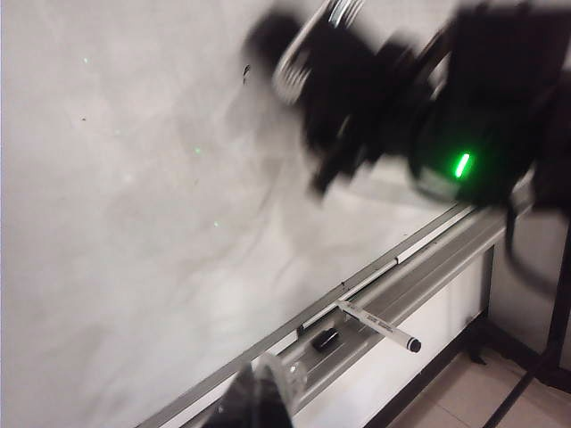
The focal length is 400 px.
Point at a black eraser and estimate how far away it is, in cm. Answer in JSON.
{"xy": [326, 338], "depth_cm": 50.2}
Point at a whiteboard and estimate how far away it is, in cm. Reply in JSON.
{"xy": [167, 238], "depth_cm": 34.5}
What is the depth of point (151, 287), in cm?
35.1
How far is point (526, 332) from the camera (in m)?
1.507
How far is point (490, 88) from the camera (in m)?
0.219
